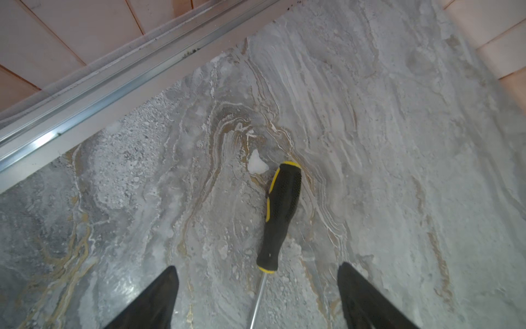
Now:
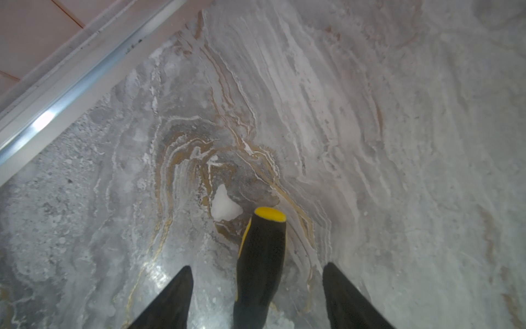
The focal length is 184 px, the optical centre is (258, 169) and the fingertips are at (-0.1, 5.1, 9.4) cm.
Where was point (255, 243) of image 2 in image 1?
[284, 179]
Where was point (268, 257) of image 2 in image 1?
[291, 188]
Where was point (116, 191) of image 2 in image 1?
[181, 147]
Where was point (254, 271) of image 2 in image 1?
[283, 197]
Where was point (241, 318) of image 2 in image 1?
[271, 231]
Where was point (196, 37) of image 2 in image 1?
[243, 54]
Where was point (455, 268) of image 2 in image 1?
[400, 215]
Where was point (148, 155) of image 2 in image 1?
[206, 124]
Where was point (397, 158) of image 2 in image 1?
[365, 143]
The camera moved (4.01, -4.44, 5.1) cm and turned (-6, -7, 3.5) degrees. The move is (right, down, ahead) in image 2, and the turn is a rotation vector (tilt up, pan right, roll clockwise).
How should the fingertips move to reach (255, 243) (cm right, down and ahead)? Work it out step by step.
Match in image 1: (284, 179)
Lens distortion: small
With the camera's turn undone = (284, 179) rotated by (6, 7, -3.5) degrees = (307, 157)
Shift in y = 157 - 243 = -86 px
Pixels from centre = 157 - 169 = -12 px
Depth = (focal length * move down - pixels from centre * move ahead) / shift = (184 * (-4.44) - (-12) * 5.1) / (-86) = (-816.96 - (-61.2)) / (-86) = -755.76 / (-86) = 8.8 cm
Right of the camera ≈ -0.1 cm
Down from the camera ≈ 3.3 cm
Offset = (right, down, depth) - fingertips = (-0.1, 3.3, 8.8) - (-0.1, 5.1, 9.4) = (0.0, -1.8, -0.6) cm
Between the fingers? no
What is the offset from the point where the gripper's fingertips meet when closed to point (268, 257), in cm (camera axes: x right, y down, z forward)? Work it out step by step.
Match in image 1: (291, 188)
Lens distortion: small
With the camera's turn undone = (291, 188) rotated by (6, 7, -3.5) degrees = (315, 166)
Shift in y = 166 - 257 = -91 px
Pixels from centre = 166 - 169 = -3 px
Depth = (focal length * move down - pixels from centre * move ahead) / shift = (184 * (-4.44) - (-3) * 5.1) / (-91) = (-816.96 - (-15.3)) / (-91) = -801.66 / (-91) = 8.8 cm
Right of the camera ≈ 0.5 cm
Down from the camera ≈ 3.9 cm
Offset = (right, down, depth) - fingertips = (0.5, 3.9, 8.8) - (-0.1, 5.1, 9.4) = (0.6, -1.2, -0.6) cm
Between the fingers? maybe
